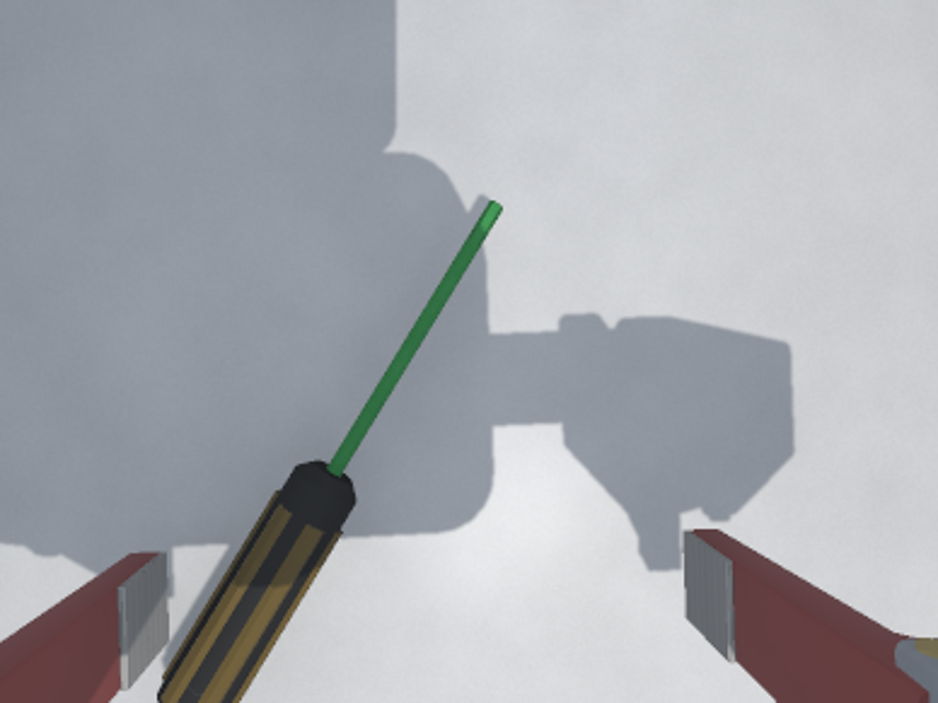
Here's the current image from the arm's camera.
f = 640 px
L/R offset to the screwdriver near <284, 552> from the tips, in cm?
2.9 left
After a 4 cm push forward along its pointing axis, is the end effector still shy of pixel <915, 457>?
Nope.
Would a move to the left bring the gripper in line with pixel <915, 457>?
Nope.
